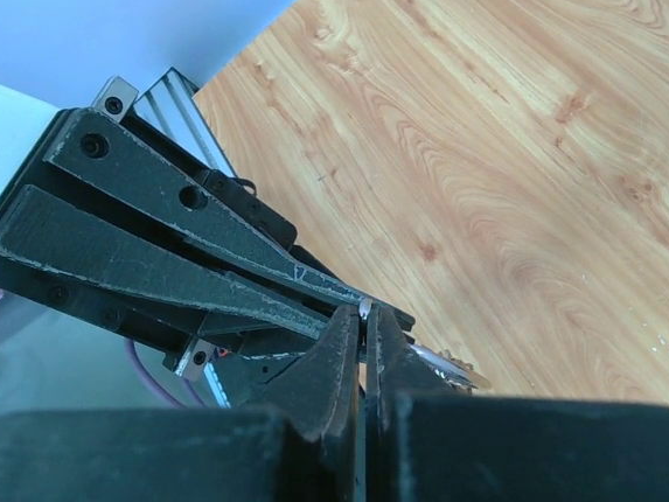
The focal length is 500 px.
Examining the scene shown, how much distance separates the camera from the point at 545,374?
369 millimetres

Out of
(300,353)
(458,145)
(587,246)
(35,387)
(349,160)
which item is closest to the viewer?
(300,353)

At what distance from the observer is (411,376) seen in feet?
0.293

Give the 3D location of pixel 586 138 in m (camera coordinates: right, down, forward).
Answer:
(0.207, -0.092, 0.399)

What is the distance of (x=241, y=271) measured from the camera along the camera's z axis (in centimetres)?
16.3

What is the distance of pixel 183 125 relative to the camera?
1.981ft

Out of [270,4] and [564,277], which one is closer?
[564,277]

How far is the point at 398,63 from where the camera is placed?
497 millimetres

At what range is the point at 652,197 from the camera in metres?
0.366

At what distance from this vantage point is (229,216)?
0.537ft

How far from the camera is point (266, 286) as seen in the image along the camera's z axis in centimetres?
16.3

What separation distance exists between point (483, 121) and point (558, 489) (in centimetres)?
44.8

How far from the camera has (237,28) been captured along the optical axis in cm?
63.5

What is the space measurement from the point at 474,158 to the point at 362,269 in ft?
0.461

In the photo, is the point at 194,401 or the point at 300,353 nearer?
the point at 300,353

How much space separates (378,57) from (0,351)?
58.1cm

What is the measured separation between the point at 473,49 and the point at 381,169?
0.142 metres

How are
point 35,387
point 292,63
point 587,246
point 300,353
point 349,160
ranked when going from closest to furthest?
point 300,353, point 587,246, point 349,160, point 292,63, point 35,387

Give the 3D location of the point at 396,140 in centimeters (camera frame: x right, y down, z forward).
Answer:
(6.0, -10.5, 47.6)

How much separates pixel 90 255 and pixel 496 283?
324 mm

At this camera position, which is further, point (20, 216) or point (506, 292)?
point (506, 292)

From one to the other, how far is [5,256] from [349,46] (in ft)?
1.490

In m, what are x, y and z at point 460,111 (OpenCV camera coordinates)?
(0.116, -0.128, 0.454)
